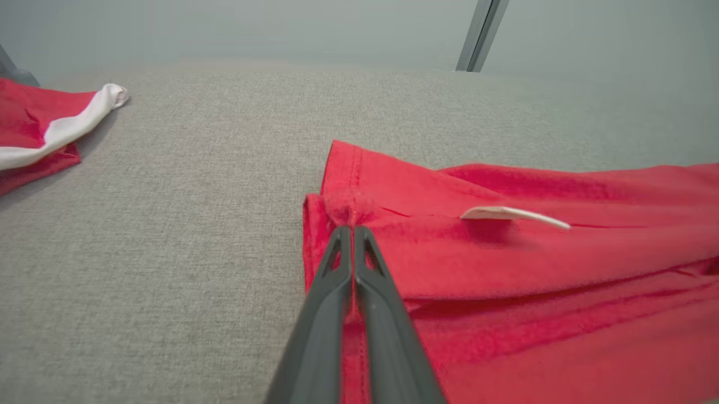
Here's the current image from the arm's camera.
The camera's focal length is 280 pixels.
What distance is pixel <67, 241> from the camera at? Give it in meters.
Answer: 0.140 meters
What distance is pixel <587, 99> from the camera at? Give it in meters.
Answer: 0.321 meters
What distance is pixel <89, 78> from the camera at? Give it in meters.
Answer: 0.272 meters
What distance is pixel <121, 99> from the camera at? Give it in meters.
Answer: 0.226 meters
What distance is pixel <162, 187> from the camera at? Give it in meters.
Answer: 0.168 meters
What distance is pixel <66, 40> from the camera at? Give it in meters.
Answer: 0.504 meters
